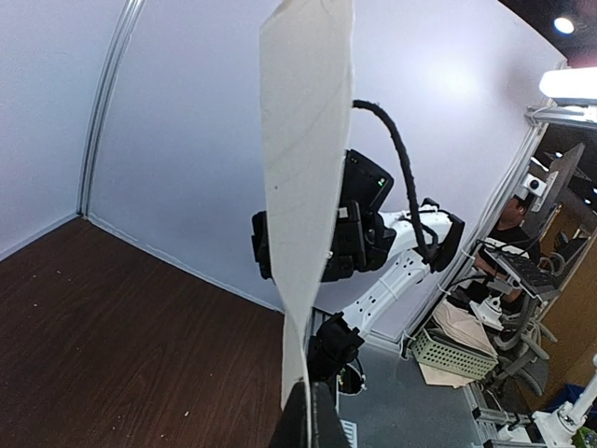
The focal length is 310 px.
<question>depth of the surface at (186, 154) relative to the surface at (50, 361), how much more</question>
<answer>333 millimetres.</answer>
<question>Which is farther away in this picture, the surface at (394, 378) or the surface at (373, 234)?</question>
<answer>The surface at (394, 378).</answer>
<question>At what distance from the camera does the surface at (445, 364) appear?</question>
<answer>780 millimetres.</answer>
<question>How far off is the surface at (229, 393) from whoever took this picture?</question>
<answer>505 millimetres.</answer>
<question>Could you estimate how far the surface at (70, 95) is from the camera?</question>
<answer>543 millimetres.</answer>
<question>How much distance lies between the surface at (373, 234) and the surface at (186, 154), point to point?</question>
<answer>528 millimetres.</answer>
